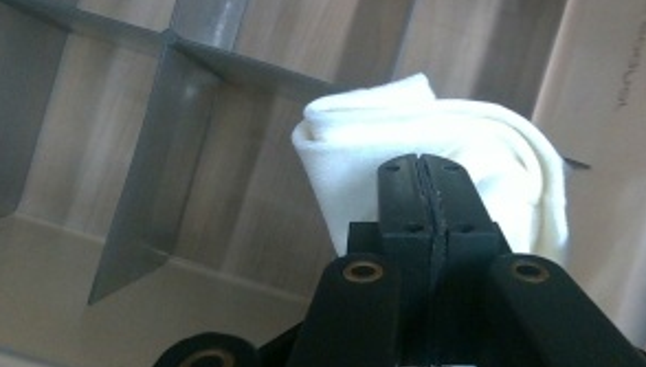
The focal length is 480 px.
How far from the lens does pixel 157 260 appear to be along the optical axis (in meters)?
0.172

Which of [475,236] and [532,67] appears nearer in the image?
[475,236]

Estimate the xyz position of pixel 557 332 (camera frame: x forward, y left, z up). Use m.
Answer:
(0.056, -0.029, -0.019)

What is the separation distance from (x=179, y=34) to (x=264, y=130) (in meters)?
0.051

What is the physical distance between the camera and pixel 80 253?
17.0cm

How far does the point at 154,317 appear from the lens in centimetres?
13.7

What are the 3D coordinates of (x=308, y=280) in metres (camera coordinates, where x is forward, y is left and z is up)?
(0.178, 0.005, -0.036)

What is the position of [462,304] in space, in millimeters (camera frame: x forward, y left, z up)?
(77, -23, -20)

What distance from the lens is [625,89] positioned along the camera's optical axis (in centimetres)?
11.4

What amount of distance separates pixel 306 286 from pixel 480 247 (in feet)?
0.365

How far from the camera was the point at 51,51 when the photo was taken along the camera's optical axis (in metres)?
0.179

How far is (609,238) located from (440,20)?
0.101 metres

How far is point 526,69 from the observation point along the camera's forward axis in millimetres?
168

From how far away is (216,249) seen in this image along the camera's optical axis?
181 mm

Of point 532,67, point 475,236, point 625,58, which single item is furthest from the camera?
point 532,67

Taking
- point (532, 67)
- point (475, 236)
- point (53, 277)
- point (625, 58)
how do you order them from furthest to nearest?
1. point (532, 67)
2. point (53, 277)
3. point (625, 58)
4. point (475, 236)

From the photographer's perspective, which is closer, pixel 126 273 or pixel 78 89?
pixel 126 273

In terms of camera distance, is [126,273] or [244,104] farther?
[244,104]

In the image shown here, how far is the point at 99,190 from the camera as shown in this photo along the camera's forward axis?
0.185 metres

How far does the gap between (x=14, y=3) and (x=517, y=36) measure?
0.533 feet

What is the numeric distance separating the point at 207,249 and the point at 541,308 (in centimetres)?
14.0

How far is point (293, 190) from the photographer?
0.583ft

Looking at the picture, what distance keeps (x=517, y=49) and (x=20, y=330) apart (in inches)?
6.67
